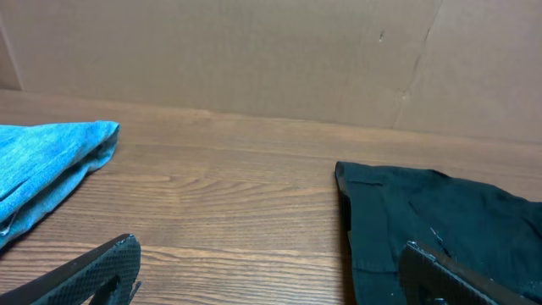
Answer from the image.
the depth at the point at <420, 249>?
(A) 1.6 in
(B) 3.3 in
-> (B)
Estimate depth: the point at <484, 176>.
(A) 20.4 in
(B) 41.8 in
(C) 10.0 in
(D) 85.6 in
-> (A)
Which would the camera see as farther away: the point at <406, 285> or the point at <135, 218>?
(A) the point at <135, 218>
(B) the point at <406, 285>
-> (A)
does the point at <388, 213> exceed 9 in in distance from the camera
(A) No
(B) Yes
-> (B)
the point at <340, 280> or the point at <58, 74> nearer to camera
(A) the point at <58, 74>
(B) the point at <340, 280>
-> (B)
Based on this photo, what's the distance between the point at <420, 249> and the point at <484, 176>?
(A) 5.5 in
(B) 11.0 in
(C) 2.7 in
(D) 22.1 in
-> (D)
